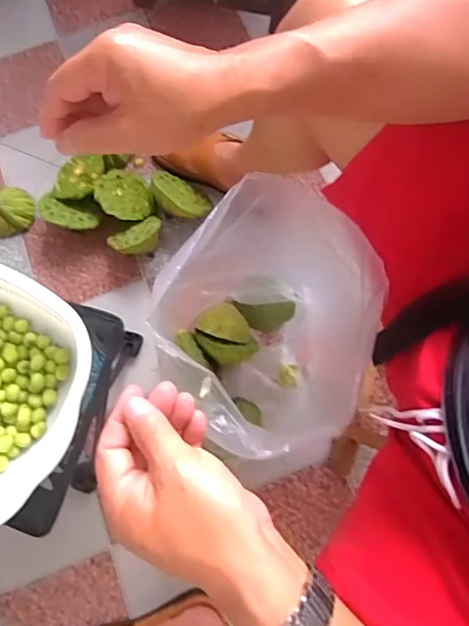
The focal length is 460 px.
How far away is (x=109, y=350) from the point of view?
0.589 m

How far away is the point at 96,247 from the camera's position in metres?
0.823

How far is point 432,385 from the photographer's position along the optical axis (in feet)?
1.291

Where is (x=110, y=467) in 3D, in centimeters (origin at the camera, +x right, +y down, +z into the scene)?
(-8.2, 9.8, 30.9)

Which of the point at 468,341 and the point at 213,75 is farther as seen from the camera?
the point at 468,341

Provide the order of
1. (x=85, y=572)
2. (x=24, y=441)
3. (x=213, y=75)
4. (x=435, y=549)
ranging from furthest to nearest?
(x=85, y=572) > (x=24, y=441) > (x=435, y=549) > (x=213, y=75)

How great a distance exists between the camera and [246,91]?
0.271 meters

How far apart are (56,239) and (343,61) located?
665mm

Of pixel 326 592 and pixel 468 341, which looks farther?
pixel 468 341

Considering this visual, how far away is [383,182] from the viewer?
0.425 meters

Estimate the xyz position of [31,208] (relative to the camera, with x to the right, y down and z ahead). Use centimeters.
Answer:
(-37.7, -19.3, 80.2)

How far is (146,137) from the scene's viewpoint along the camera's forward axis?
10.82 inches

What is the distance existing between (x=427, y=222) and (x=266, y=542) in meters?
0.297

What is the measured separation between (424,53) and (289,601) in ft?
1.105

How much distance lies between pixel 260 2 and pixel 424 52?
72.7 centimetres

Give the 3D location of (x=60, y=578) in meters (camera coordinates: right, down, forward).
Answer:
(-0.267, 0.395, 0.736)

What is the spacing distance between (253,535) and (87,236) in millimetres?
665

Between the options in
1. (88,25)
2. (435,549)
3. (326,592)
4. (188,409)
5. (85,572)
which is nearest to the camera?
(326,592)

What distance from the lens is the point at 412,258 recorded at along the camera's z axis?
0.442 meters

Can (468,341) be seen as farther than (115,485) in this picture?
Yes

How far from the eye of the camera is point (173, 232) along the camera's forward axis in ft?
2.743

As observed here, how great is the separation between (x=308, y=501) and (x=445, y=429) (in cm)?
44.9

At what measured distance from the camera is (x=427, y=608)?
38.1 cm
